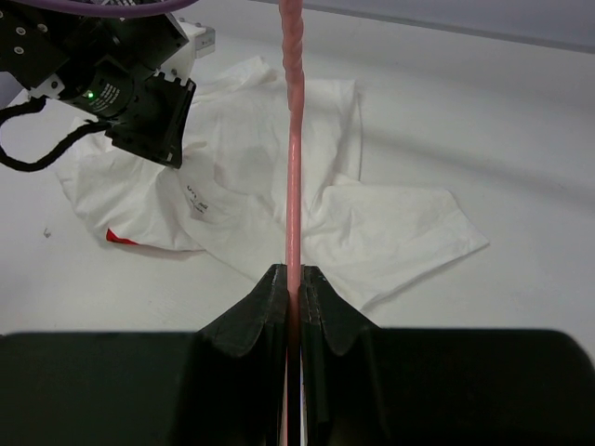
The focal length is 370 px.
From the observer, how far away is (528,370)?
3.1cm

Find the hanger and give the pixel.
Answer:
(295, 139)

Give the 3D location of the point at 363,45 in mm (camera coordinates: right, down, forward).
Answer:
(115, -293, 608)

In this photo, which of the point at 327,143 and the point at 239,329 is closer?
the point at 239,329

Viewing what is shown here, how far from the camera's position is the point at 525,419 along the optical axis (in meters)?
0.03

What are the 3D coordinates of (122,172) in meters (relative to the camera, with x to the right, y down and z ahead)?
(-0.233, -0.067, 0.495)

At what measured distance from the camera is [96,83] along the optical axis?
0.28 meters

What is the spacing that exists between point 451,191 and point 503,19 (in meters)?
0.33

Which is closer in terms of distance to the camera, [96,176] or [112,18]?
[112,18]

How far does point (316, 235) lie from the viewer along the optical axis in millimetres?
464

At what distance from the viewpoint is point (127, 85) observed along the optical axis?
1.003 feet

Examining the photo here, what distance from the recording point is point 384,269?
1.426ft

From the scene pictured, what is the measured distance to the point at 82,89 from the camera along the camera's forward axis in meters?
0.28

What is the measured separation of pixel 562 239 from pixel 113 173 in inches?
22.24

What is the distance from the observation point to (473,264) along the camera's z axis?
0.42 metres

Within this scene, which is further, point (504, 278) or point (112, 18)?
point (504, 278)

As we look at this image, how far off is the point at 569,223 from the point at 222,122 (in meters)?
0.47

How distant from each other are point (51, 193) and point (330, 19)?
554 millimetres
